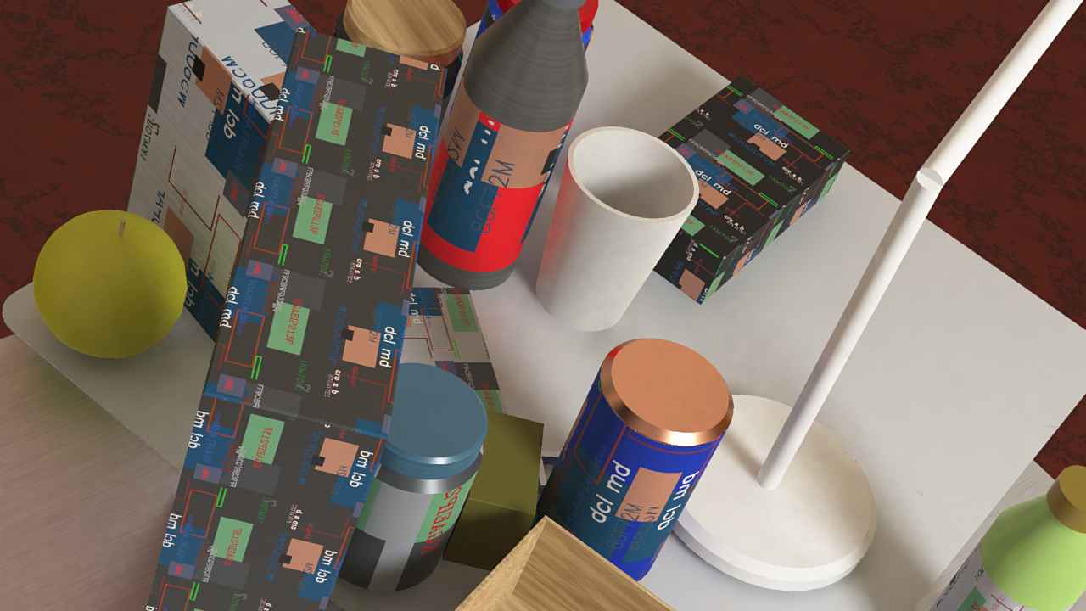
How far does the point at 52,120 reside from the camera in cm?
228.3

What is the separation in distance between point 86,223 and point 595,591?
305 mm

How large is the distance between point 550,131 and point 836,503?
24.8 centimetres

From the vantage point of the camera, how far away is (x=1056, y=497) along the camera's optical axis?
2.987ft

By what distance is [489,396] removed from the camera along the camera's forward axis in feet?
3.309

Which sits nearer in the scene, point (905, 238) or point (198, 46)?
point (905, 238)

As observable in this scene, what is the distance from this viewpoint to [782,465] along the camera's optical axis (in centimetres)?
101.3

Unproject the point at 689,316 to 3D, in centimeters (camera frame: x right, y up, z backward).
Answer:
(8.5, -0.7, -113.8)

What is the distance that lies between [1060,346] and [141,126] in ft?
4.521

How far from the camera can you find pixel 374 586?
3.048 feet

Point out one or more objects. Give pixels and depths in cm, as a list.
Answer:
- cup [604,238]: 104.4 cm
- box [743,182]: 117.6 cm

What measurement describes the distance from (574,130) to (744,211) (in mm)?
132

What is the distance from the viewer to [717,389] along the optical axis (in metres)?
0.923

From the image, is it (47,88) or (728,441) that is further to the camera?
(47,88)

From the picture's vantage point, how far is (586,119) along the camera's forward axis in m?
1.238

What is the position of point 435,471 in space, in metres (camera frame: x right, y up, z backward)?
(-0.048, -0.074, -0.875)

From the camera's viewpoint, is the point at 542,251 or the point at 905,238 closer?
the point at 905,238

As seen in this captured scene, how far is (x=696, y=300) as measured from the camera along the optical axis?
114.7 cm
